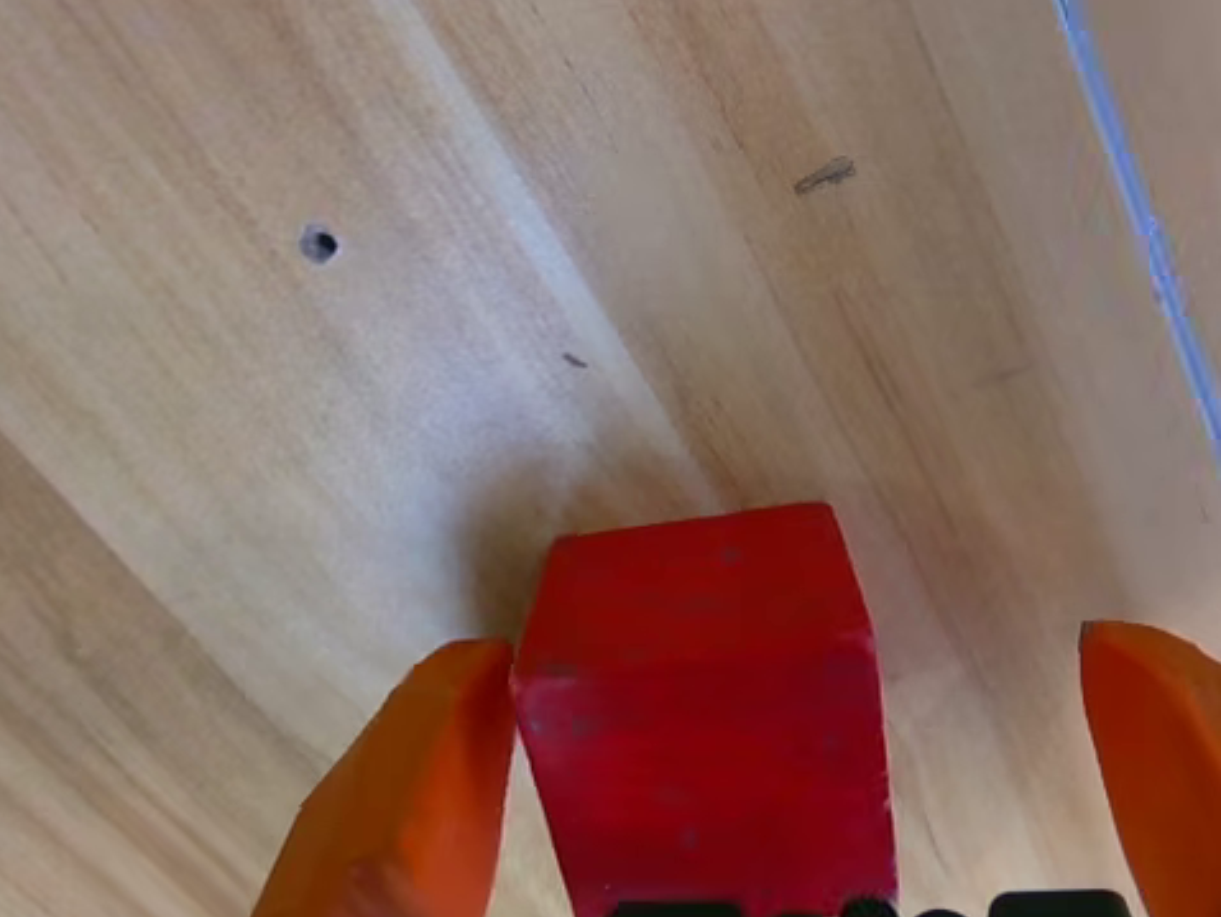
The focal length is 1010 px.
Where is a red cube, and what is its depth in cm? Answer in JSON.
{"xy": [698, 693], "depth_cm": 10.6}
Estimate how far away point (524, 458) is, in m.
0.138
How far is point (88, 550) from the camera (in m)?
0.141
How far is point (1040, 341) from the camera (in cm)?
13.4
